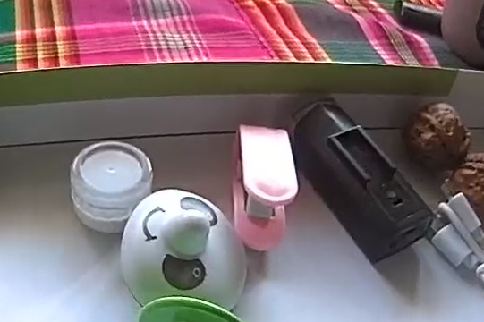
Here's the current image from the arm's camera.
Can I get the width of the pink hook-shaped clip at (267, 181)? Around 2.1 cm.
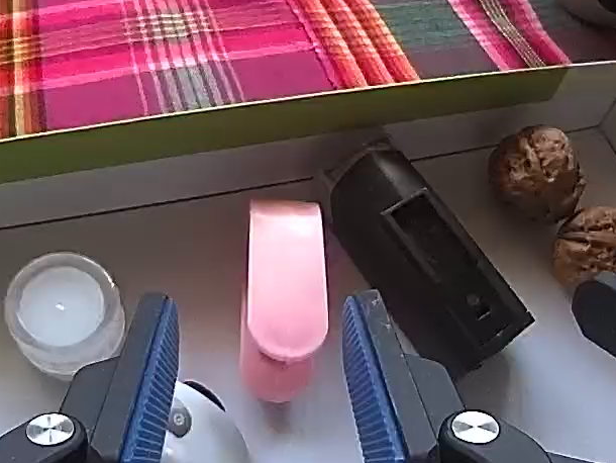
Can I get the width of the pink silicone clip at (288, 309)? Around 1.8 cm.
